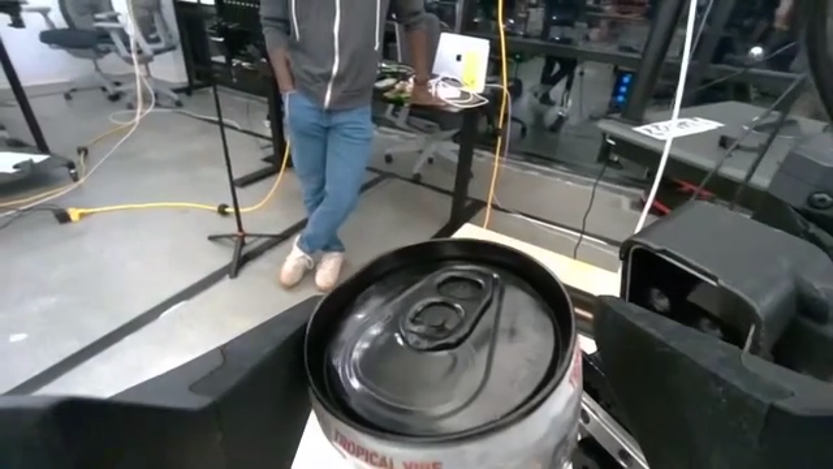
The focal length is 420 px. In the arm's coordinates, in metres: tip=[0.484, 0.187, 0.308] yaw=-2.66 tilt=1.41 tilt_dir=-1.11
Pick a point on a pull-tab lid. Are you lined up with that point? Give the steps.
Pull-tab lid: at (436, 319)
Spot straight below the gripper: (459, 312)
Error right in the image ≈ -0.007 m
Error up in the image ≈ -0.011 m
Image right, in the arm's axes = (cos(yaw), sin(yaw)) = (cos(-2.66), sin(-2.66)) = (-0.886, -0.463)
Image up, in the arm's axes = (-sin(yaw), cos(yaw)) = (0.463, -0.886)
Move = error right · image right + error up · image up = -0.007 · (-0.886, -0.463) + (-0.011) · (0.463, -0.886) = (0.001, 0.013) m
New position = tip + move = (0.484, 0.187) + (0.001, 0.013) = (0.485, 0.200) m
Length of the move = √(0.001² + 0.013²) = 0.013 m
Lined up (within 0.02 m)? 0.013 < 0.02, so yes
